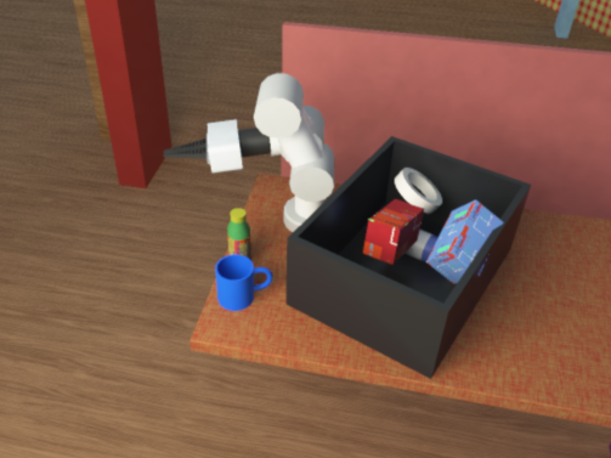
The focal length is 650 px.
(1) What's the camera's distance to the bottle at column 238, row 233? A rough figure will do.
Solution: 1.3 m.
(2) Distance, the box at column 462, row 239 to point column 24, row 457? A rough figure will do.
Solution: 1.5 m.
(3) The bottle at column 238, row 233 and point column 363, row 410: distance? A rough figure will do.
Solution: 1.0 m.
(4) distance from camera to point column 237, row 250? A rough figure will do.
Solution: 1.3 m.
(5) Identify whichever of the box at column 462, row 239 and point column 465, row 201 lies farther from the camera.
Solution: Point column 465, row 201.
